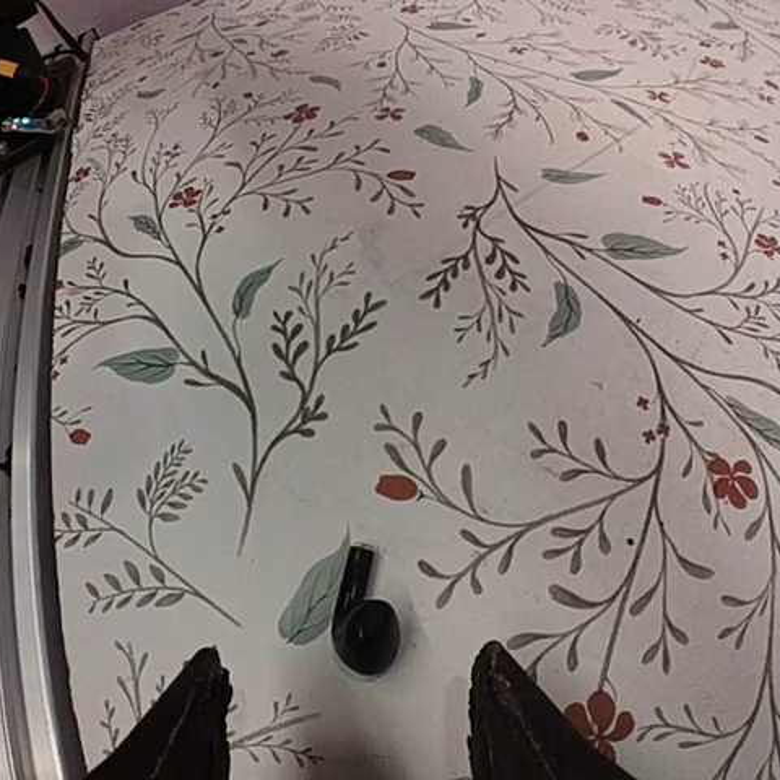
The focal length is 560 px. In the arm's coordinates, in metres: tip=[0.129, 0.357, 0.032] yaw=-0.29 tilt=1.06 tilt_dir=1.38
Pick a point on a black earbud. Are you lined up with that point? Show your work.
Black earbud: pixel (364, 629)
Where the gripper would land if lowered straight down: (363, 679)
Offset right in the image: about 0.001 m
Offset up in the image: about 0.011 m
Image right, in the arm's axes = (cos(yaw), sin(yaw)) = (cos(-0.29), sin(-0.29)) = (0.958, -0.286)
Image up, in the arm's axes = (-sin(yaw), cos(yaw)) = (0.286, 0.958)
Move = offset right * image right + offset up * image up = 0.001 * (0.958, -0.286) + 0.011 * (0.286, 0.958) = (0.004, 0.010) m
Target = tip + move = (0.129, 0.357) + (0.004, 0.010) = (0.133, 0.367) m
Length of the move = sqrt(0.004^2 + 0.010^2) = 0.011 m
Lined up (within 0.02 m)? 0.011 < 0.02, so yes
